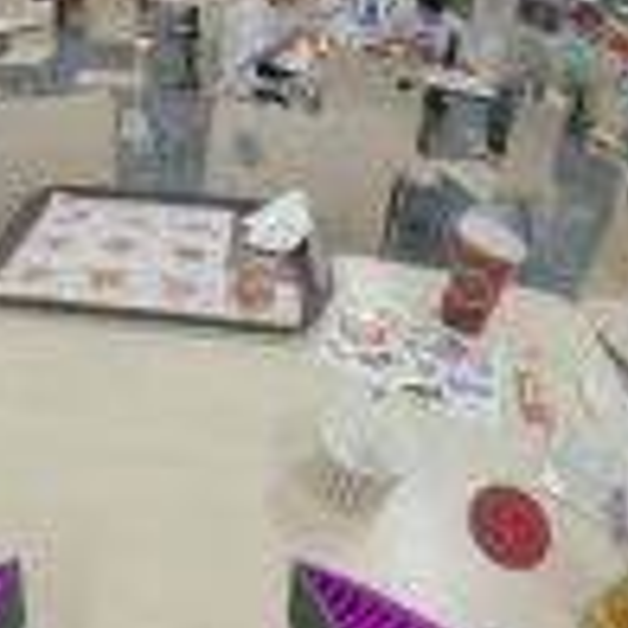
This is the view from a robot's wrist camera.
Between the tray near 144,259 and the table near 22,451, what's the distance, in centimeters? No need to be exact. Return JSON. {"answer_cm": 31}
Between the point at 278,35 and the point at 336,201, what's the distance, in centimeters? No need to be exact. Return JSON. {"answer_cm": 163}
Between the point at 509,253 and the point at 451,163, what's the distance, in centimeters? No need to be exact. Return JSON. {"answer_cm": 169}
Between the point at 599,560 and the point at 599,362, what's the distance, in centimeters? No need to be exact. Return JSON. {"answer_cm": 34}
